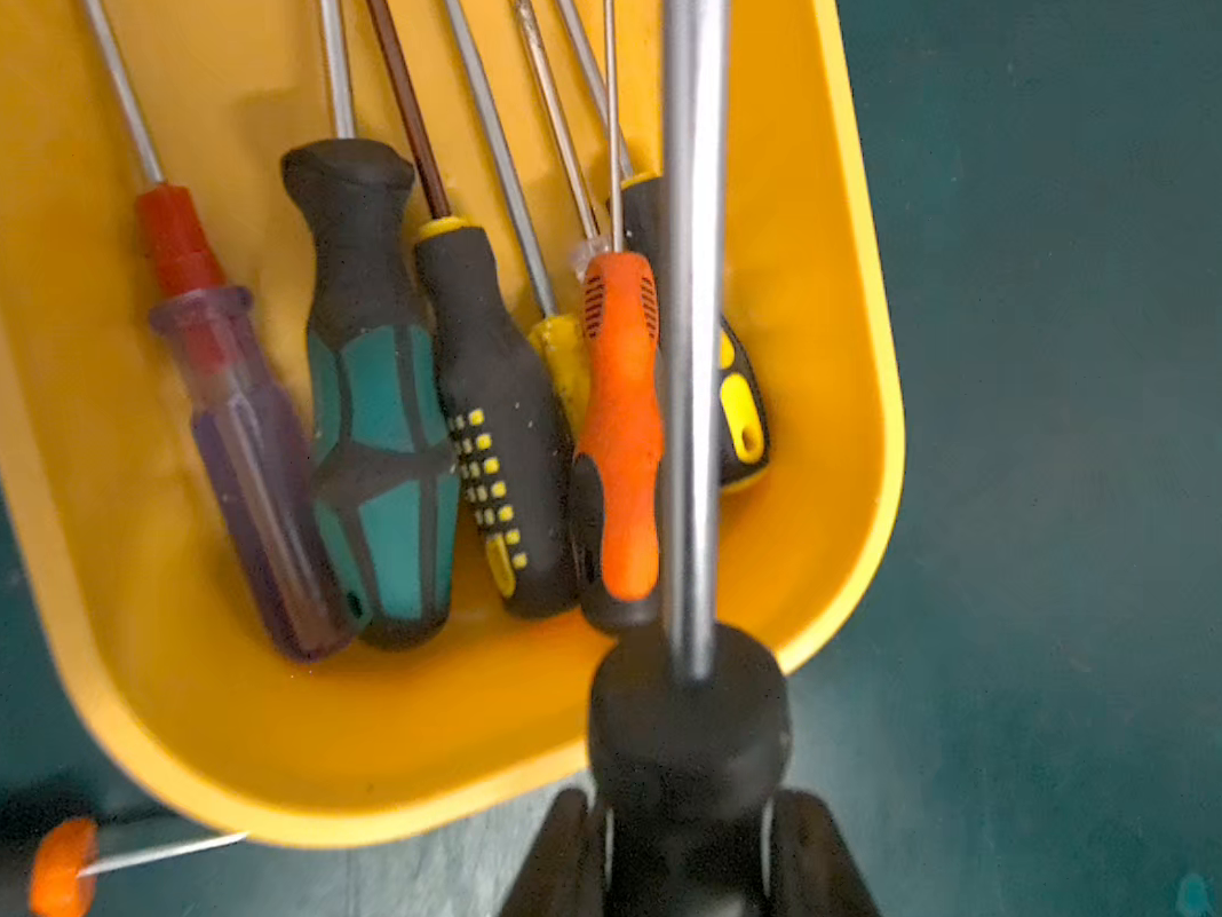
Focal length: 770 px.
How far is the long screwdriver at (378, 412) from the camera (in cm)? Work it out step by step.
Real size ≈ 13.6 cm
Endpoints: (340, 16), (401, 648)
Size in pixels = √((401 - 340)² + (648 - 16)²) = 635 px
Depth = focal length · real size / size in pixels = 770 · 13.6 / 635 = 16.5 cm
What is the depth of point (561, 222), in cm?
20.8
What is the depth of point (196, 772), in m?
0.129
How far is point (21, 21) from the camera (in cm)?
14.6
